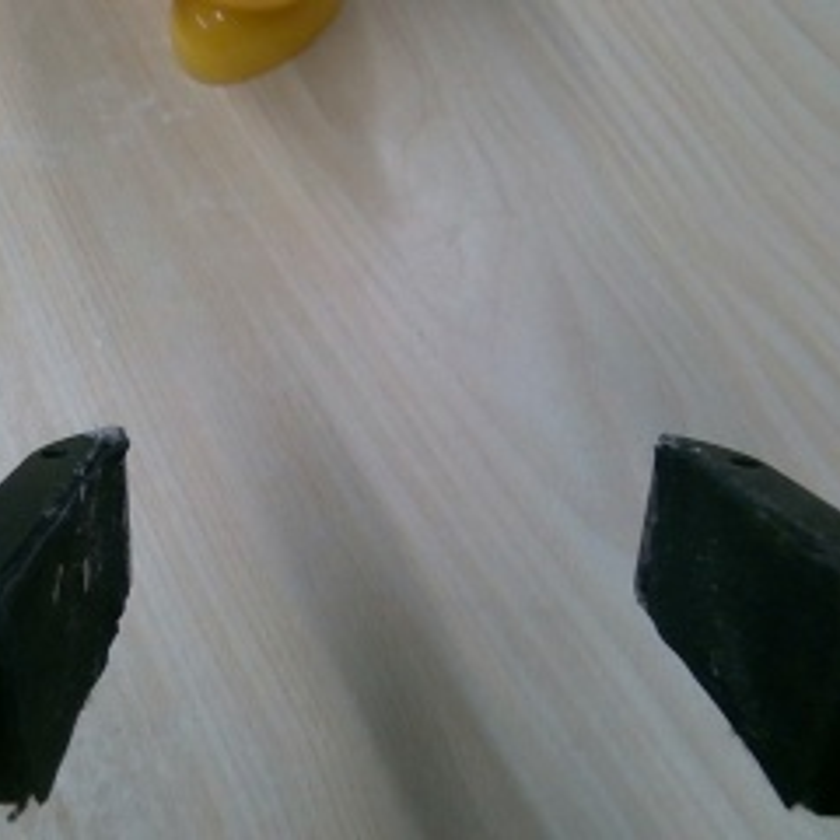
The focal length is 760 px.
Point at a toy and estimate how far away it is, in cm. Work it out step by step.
Pixel: (250, 40)
Endpoints: (173, 42), (309, 42)
Apparent size = 309 − 173 = 136 px
Real size ≈ 3.6 cm
Distance = focal length × real size ÷ apparent size = 760 × 3.6 ÷ 136 = 20.1 cm
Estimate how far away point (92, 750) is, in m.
0.160
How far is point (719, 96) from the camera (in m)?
0.199
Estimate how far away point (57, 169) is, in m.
0.197
